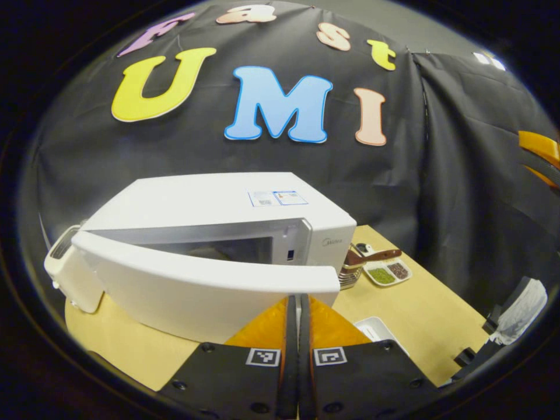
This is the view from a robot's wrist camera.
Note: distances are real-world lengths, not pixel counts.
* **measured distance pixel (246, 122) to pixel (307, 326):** 58.9 cm
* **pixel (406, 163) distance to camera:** 72.3 cm
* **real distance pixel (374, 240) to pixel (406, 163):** 46.5 cm
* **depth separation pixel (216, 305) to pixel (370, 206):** 62.0 cm
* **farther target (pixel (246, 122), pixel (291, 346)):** pixel (246, 122)
